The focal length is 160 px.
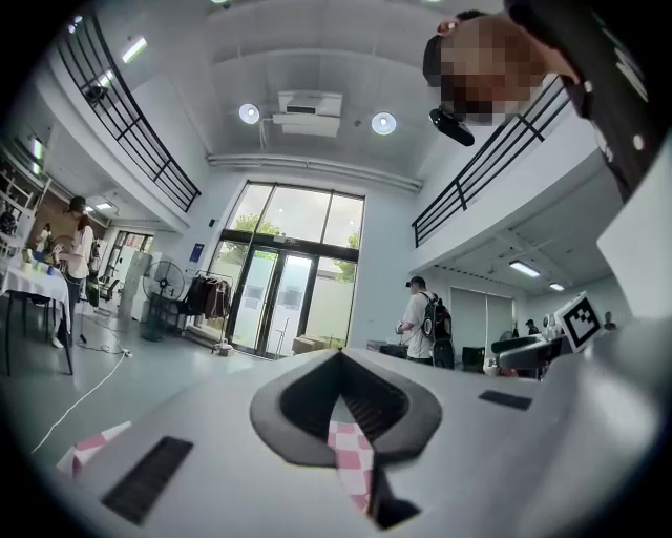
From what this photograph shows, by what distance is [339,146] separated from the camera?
385.7cm

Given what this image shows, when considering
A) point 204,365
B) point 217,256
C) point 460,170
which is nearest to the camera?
point 204,365

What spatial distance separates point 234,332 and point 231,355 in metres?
0.586

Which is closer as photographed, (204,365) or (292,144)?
(204,365)

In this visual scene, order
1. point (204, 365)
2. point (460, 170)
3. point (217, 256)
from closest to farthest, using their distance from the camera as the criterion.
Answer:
point (204, 365) → point (460, 170) → point (217, 256)

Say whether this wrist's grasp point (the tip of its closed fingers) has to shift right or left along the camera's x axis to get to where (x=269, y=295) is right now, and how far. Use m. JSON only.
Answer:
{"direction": "left", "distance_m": 1.464}

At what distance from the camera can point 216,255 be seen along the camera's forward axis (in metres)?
3.402

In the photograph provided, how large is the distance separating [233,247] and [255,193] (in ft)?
5.609

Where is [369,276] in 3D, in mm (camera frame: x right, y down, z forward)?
(701, 154, 3320)

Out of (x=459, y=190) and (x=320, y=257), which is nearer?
(x=459, y=190)

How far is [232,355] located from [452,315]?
494.6cm

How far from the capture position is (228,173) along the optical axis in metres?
3.789

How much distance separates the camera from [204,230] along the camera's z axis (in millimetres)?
3239

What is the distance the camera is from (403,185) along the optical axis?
372.0cm

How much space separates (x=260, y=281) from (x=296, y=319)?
118.5 cm

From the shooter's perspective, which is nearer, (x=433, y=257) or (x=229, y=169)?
(x=433, y=257)

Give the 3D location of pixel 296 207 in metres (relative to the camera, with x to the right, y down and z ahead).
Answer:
(-1.038, -1.635, 3.929)

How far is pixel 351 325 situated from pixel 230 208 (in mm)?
4190

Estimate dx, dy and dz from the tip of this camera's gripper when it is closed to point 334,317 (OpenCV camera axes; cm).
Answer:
(-4.5, 96.8, 315.2)

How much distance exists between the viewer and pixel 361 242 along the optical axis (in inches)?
138.96

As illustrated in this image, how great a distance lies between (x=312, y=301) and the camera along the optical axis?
332.6 centimetres

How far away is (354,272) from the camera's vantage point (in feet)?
11.665

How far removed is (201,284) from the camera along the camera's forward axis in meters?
2.651

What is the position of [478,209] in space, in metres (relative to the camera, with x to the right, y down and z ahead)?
(1.936, -0.820, 1.649)

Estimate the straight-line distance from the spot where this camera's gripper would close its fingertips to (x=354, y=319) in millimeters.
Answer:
3114

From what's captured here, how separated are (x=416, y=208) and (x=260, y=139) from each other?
4.593 metres

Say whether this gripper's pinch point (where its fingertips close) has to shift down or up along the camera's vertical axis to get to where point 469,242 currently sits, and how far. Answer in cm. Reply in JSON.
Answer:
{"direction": "up", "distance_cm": 44.2}
